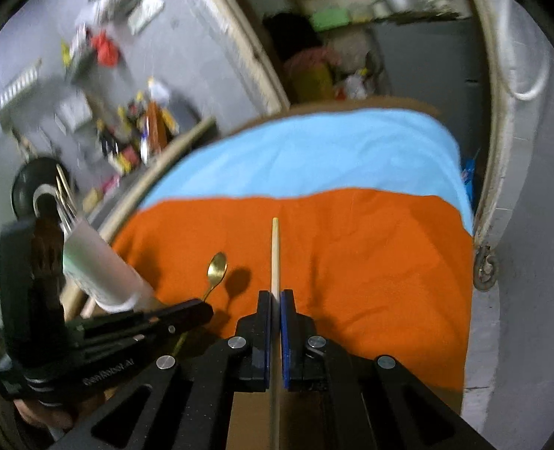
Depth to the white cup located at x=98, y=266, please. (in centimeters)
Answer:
roughly 18.5cm
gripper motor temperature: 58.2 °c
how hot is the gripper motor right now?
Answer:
the gripper motor is at 58.2 °c.
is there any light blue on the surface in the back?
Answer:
yes, there is.
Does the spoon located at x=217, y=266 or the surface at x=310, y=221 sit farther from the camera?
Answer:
the surface at x=310, y=221
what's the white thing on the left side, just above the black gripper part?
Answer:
it's a white cup-like container with some utensils sticking out of it.
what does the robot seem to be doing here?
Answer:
it seems to be handling a long thin pale stick with its gripper, maybe sorting utensils.
